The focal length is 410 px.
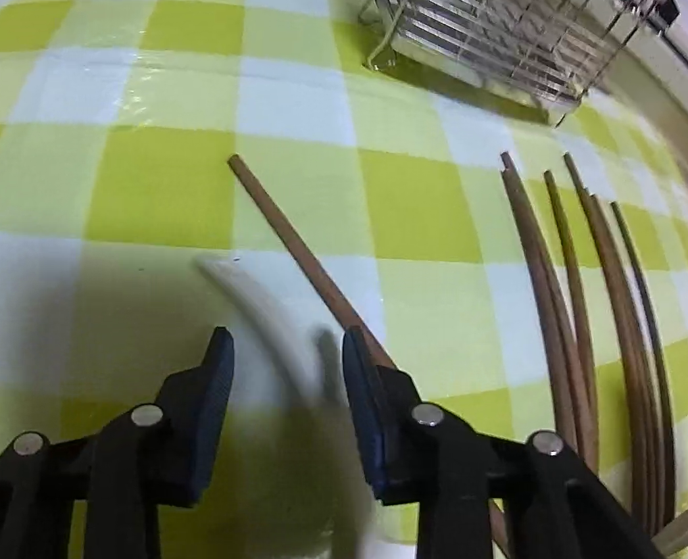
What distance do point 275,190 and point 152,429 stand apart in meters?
0.111

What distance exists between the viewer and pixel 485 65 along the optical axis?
0.656 ft

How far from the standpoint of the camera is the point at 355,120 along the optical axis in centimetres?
19.2

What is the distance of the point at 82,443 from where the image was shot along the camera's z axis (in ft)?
0.232

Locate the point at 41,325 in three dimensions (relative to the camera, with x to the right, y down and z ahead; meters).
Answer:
(-0.100, 0.018, 0.108)

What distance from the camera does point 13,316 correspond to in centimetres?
10.5

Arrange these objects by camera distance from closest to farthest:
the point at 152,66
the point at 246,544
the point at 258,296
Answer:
1. the point at 246,544
2. the point at 258,296
3. the point at 152,66

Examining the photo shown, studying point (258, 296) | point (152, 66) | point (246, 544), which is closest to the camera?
point (246, 544)

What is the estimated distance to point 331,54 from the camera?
0.685ft

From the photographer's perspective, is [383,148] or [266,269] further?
[383,148]

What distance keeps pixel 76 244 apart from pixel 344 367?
0.339 feet

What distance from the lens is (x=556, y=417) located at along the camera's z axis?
0.537 ft

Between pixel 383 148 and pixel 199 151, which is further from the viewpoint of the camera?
pixel 383 148

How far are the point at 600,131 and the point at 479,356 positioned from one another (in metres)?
0.281

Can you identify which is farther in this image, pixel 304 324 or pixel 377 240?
pixel 377 240

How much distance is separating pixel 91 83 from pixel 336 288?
0.150 meters

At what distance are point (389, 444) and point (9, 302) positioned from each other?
129mm

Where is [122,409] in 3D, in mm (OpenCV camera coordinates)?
(-68, 43, 110)

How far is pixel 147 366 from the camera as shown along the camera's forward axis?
4.63 inches

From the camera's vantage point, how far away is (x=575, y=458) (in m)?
0.070

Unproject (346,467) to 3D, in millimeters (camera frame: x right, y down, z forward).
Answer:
(3, 64, 127)

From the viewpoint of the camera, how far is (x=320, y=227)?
16.0 centimetres

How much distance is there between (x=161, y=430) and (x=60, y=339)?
0.067m
